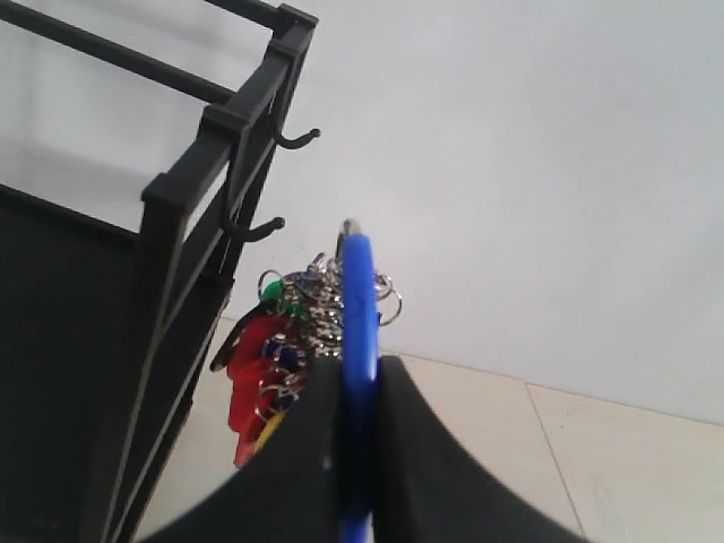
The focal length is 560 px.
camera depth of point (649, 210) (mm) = 588
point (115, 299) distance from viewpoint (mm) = 394
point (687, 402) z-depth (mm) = 795
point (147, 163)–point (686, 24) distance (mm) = 494
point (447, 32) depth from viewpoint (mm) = 470
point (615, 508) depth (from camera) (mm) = 639
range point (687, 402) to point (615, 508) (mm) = 244
